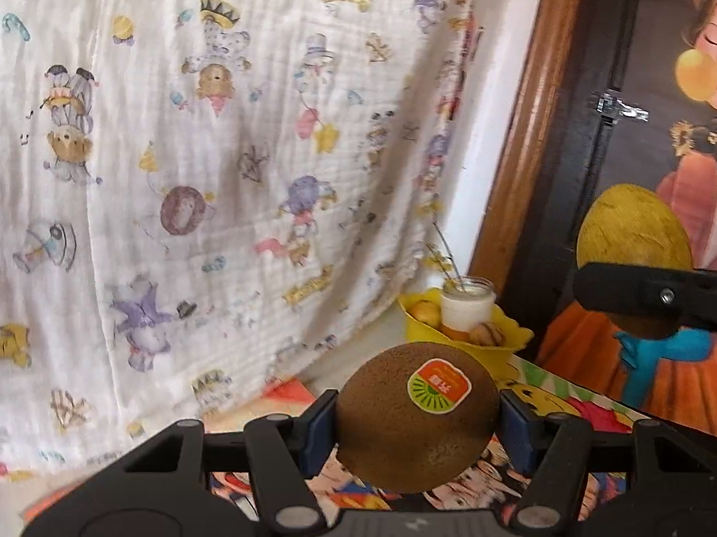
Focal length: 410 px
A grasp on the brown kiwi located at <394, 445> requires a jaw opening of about 2.0 inches.
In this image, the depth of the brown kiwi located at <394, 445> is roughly 4.6 inches.
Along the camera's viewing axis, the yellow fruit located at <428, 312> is 25.2 inches out.
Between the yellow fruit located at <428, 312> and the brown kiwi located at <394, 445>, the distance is 20.6 inches.
